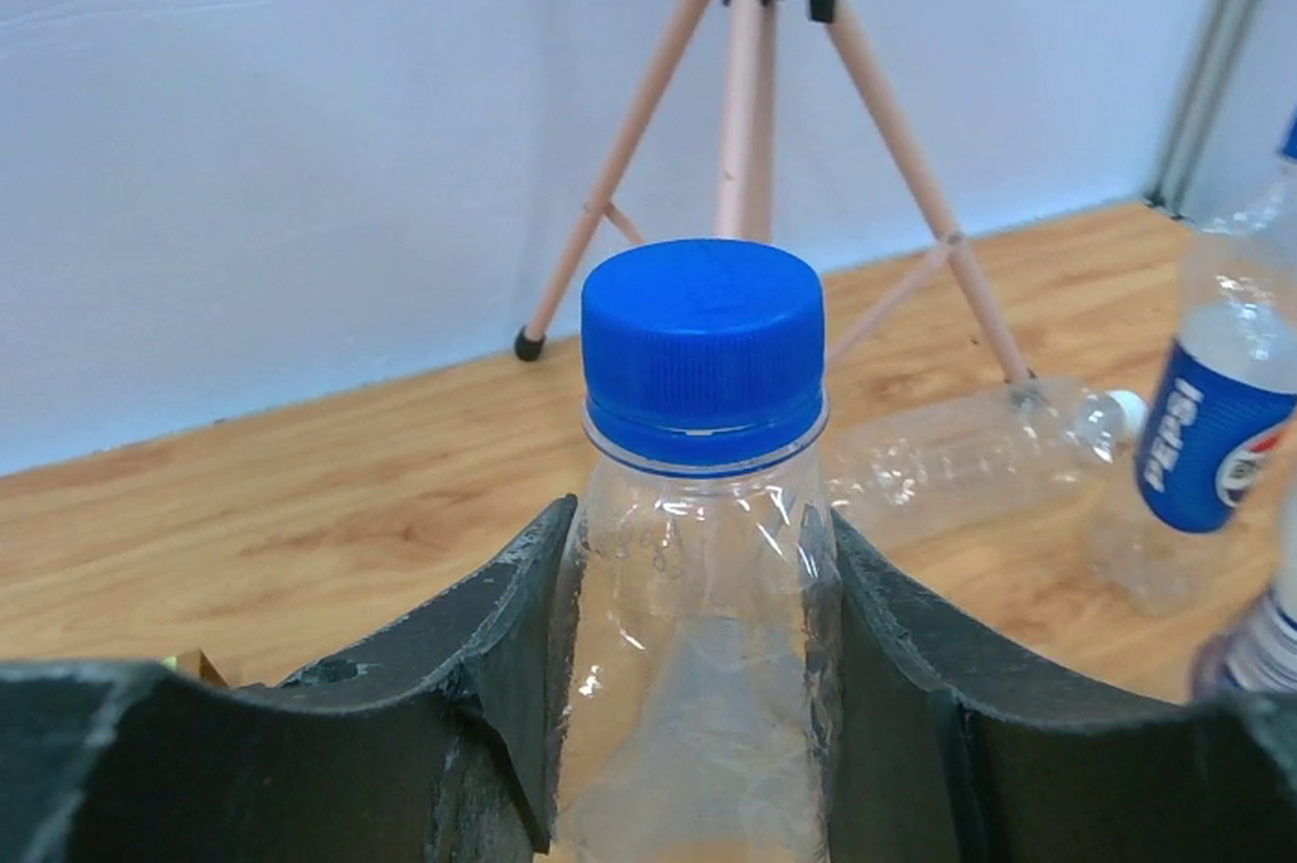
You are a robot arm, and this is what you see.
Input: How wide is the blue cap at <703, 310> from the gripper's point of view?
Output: about 2.7 cm
